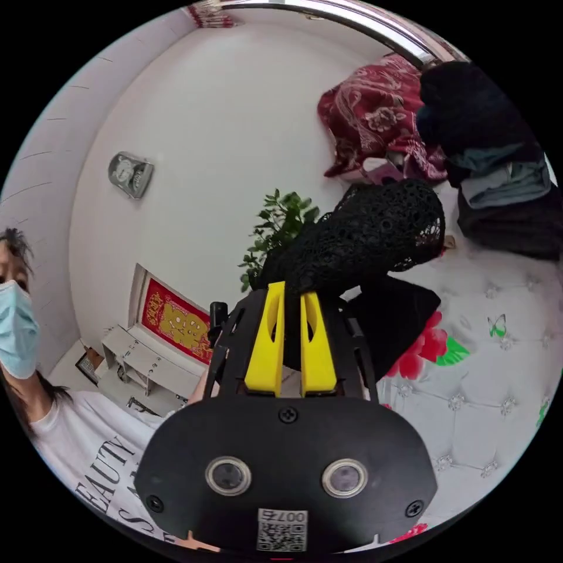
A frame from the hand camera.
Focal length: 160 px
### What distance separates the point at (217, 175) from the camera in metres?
Depth: 0.797 meters.

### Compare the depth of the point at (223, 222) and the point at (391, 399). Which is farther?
It's the point at (223, 222).

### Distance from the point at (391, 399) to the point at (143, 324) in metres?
That's roughly 2.071 meters.

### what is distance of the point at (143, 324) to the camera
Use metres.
The camera is 1.400 meters from the point at (143, 324).

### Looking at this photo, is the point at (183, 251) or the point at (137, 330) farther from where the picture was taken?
Looks like the point at (137, 330).

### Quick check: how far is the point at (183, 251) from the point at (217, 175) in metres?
About 0.539 meters apart.

